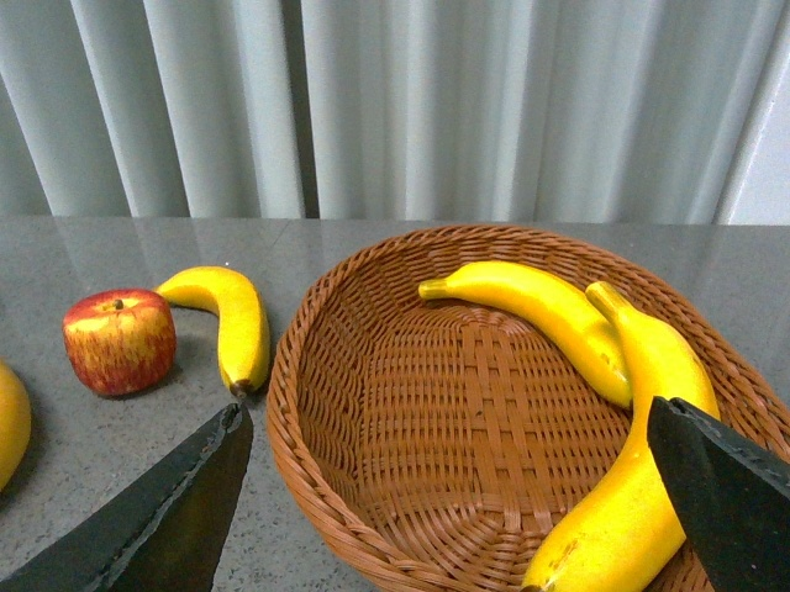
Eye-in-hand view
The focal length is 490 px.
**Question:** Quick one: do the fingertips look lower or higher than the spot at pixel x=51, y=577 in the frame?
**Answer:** In the frame, the fingertips appear higher than the spot at pixel x=51, y=577.

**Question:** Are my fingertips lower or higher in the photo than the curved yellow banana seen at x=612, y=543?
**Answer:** The fingertips are higher in the photo.

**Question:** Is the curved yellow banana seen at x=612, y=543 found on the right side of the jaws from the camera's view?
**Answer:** Yes.

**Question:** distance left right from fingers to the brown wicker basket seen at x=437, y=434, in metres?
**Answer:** In the left-right direction, the brown wicker basket seen at x=437, y=434 is displaced from the claw by 0.016 m to the right.

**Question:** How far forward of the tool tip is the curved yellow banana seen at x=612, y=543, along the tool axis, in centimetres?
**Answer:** Ignoring sideways offset, the curved yellow banana seen at x=612, y=543 is ahead of the fingertips along the approach axis by 4.1 cm.

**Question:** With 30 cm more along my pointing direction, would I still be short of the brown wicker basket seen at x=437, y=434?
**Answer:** No.

